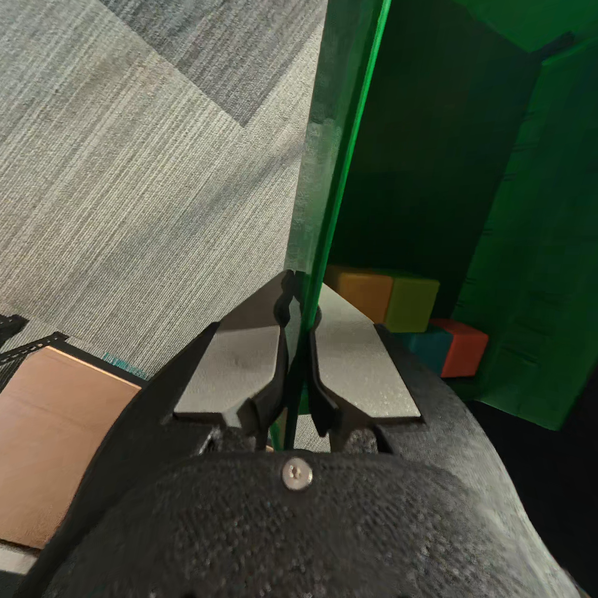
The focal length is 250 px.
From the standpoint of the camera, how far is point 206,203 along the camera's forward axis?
887 mm

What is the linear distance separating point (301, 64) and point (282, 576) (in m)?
1.23

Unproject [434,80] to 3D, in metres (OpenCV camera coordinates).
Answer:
(0.091, -0.147, 0.169)

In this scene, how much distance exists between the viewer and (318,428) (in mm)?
82

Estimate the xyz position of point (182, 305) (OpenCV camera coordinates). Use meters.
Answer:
(-0.424, 0.022, 0.912)

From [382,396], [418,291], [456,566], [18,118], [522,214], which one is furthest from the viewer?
[18,118]

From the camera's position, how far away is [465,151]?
0.19m

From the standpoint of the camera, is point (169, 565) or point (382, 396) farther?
point (382, 396)

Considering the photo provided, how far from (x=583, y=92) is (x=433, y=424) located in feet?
0.87

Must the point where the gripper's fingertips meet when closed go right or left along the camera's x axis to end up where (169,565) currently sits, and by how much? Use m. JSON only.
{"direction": "left", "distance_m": 0.020}

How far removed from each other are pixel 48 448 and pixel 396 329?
3.711 feet

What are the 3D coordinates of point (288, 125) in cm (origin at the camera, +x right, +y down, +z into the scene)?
(-3.9, -63.3, 91.8)

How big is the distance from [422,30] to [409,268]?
0.15 m

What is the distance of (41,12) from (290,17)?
2.424ft

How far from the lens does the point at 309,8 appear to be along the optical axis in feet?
2.90

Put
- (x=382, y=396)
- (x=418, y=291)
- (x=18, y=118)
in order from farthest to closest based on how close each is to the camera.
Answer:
(x=18, y=118), (x=418, y=291), (x=382, y=396)

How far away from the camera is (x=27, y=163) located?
75.2 cm

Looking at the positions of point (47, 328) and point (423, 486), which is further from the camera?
point (47, 328)

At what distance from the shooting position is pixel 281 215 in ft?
3.14

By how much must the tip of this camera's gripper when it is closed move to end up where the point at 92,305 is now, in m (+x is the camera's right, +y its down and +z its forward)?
(-0.693, 0.037, 0.691)

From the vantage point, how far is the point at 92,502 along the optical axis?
0.161 ft

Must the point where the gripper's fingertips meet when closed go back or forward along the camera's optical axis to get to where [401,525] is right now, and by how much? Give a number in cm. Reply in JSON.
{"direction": "back", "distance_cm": 10.9}

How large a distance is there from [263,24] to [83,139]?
27.90 inches

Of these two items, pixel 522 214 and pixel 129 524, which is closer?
pixel 129 524

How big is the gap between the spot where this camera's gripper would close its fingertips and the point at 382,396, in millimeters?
96

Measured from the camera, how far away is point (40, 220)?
0.78m

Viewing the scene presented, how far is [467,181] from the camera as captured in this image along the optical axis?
7.89 inches
